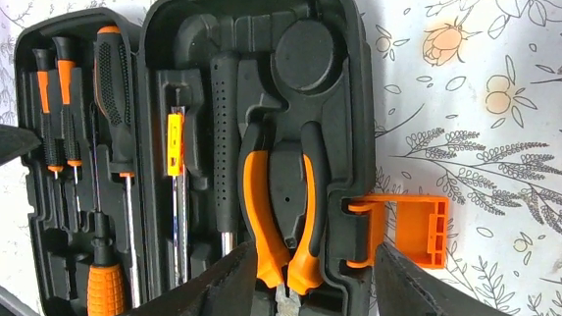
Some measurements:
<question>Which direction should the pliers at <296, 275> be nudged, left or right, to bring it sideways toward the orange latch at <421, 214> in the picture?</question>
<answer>right</answer>
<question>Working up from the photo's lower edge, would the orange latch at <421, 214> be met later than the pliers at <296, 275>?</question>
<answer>yes</answer>
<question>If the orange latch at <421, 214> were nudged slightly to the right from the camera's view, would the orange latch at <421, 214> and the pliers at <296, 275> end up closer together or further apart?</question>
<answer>further apart</answer>
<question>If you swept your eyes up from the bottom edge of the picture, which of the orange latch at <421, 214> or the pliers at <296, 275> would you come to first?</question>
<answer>the pliers</answer>
